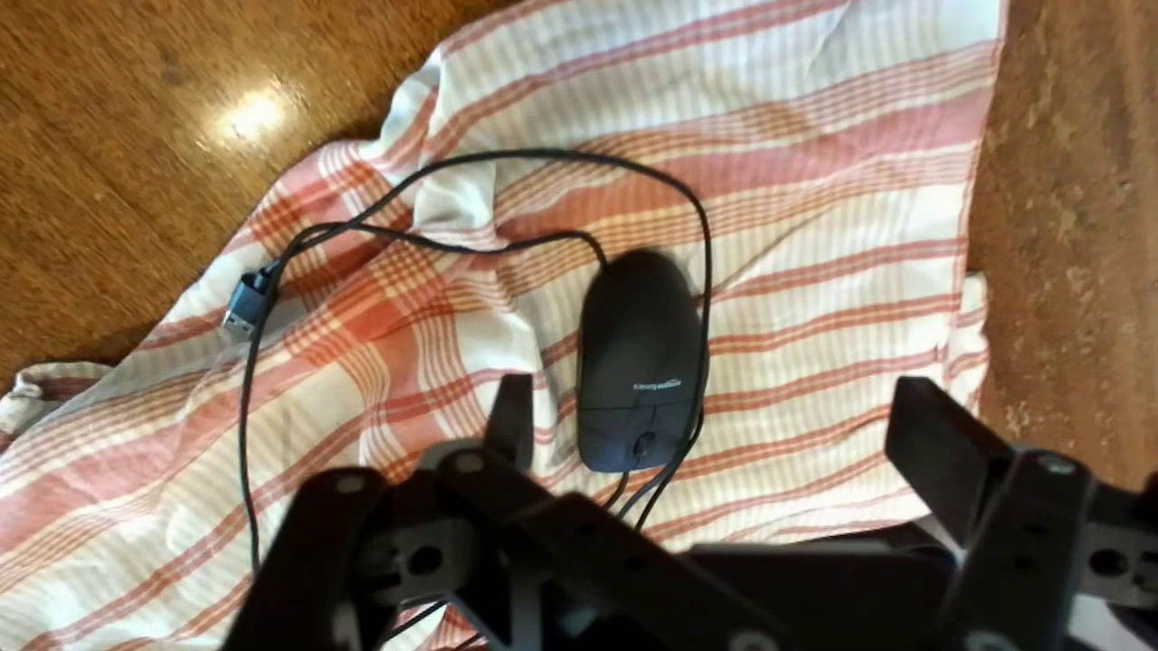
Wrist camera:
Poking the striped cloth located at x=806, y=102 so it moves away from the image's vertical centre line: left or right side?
left
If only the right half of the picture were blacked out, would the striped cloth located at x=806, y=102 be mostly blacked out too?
yes
